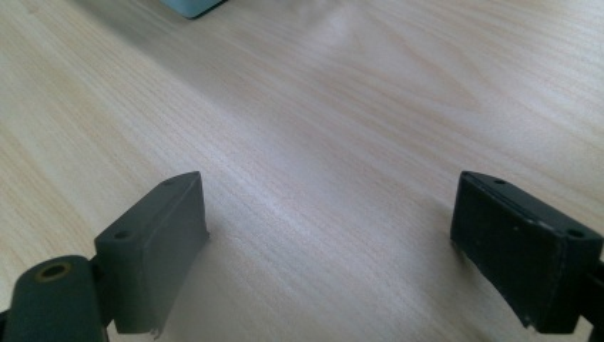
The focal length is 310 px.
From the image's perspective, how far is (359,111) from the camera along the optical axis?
0.167 metres

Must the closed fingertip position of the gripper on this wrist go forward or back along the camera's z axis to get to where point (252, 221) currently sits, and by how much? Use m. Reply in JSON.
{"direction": "forward", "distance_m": 0.027}

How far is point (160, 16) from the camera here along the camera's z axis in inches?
8.53

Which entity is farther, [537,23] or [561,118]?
[537,23]

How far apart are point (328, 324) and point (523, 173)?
113 mm

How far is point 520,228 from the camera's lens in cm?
7.4

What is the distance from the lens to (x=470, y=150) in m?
0.152

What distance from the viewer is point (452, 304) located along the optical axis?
119 mm

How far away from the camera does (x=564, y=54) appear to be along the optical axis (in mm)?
178

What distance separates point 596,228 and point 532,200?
3.27 inches

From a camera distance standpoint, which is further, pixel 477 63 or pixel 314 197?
pixel 477 63

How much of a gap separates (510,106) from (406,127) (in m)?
0.058

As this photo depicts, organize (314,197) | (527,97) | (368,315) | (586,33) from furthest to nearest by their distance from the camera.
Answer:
(586,33), (527,97), (314,197), (368,315)

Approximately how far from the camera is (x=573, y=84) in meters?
0.167

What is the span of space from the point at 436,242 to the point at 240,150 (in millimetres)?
102

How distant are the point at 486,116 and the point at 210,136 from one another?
0.477 feet

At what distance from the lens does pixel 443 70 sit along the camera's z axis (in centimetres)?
17.8

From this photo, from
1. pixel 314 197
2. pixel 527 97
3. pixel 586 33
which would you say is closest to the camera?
pixel 314 197

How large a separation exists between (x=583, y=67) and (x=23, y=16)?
0.367 m

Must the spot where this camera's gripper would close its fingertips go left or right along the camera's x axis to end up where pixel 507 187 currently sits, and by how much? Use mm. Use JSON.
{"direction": "right", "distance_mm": 49}

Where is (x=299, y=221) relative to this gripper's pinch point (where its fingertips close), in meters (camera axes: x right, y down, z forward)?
(-0.010, 0.016, 0.026)

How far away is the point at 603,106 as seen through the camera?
0.159 m

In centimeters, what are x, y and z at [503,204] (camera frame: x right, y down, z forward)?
(5.2, 0.9, 7.9)

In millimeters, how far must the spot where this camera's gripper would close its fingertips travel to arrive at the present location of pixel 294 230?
33

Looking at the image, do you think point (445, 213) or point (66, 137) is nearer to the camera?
point (445, 213)

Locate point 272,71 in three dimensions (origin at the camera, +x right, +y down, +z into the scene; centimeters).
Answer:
(-1.7, -5.9, 18.5)

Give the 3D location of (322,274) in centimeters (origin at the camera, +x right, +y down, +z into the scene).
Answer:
(0.9, 4.2, 12.7)
